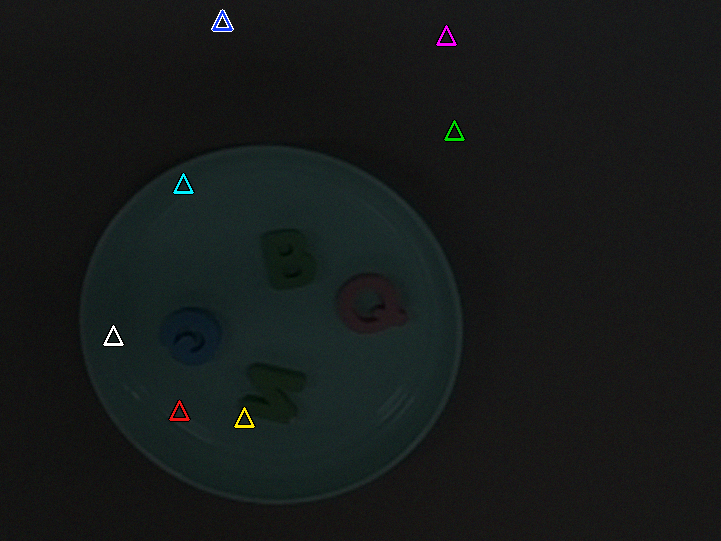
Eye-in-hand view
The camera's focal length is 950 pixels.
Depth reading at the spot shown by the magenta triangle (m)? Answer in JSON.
{"value_m": 0.470}
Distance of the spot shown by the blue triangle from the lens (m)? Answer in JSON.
{"value_m": 0.471}
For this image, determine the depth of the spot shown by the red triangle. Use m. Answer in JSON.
{"value_m": 0.524}
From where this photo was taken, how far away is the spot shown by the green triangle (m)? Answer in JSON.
{"value_m": 0.484}
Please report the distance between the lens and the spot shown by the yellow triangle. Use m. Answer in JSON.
{"value_m": 0.528}
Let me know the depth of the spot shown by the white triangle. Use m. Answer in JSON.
{"value_m": 0.504}
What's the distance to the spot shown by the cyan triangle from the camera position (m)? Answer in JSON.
{"value_m": 0.481}
